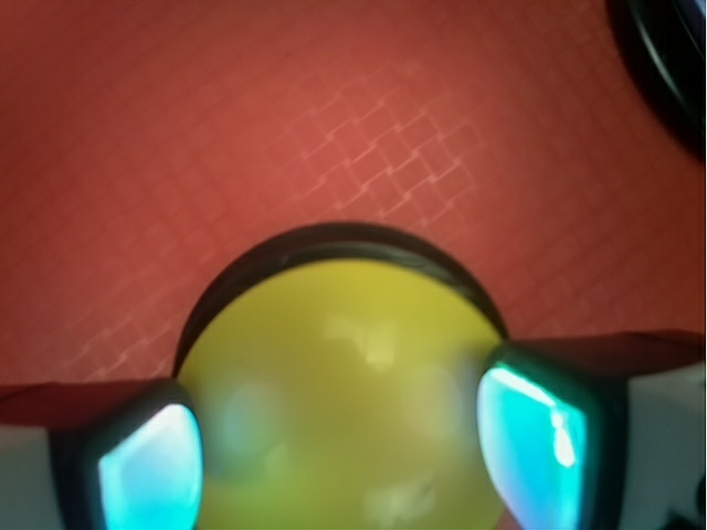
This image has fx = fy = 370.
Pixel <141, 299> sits ten centimetres from the camera.
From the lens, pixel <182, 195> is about ten centimetres away.
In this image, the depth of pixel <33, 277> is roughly ten centimetres.
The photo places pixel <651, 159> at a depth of ten centimetres.
